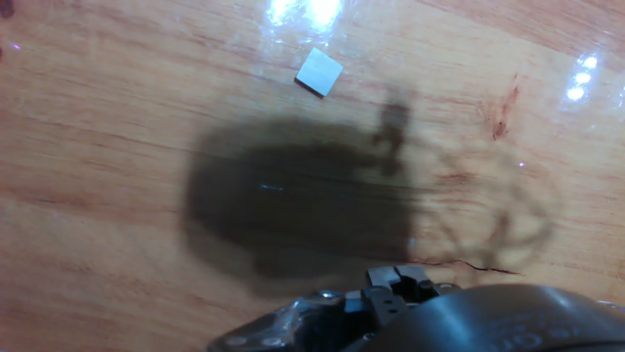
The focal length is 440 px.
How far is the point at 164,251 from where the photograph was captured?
0.429 m

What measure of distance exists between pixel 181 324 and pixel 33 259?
152mm

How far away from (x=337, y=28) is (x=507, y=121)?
18.1 cm

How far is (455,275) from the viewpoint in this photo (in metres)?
0.457

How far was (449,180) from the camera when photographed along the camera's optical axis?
429 mm

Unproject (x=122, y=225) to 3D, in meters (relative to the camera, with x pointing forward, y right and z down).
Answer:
(0.420, -0.186, 0.044)

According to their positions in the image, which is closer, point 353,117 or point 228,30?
point 228,30

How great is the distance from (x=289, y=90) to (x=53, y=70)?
7.94 inches

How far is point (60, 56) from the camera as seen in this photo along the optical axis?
37.6 centimetres

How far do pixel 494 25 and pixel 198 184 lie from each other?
11.91 inches

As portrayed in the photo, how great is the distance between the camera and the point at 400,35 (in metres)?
0.389

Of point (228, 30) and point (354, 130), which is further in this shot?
point (354, 130)

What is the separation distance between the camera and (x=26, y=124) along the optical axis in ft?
1.278

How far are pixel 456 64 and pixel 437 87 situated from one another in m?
0.026

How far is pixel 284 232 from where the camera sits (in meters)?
0.432

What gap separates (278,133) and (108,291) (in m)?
0.230

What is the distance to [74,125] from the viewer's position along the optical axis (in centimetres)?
39.2

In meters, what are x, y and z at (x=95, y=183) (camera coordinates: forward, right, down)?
(0.407, -0.205, 0.004)

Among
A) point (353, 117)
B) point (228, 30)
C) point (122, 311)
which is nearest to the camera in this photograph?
point (228, 30)

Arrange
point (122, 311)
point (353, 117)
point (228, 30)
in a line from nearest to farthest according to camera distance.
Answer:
point (228, 30) < point (353, 117) < point (122, 311)

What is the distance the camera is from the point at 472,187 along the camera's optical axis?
43.2cm

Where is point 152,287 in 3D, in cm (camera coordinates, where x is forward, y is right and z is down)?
(43.8, -16.4, 10.8)
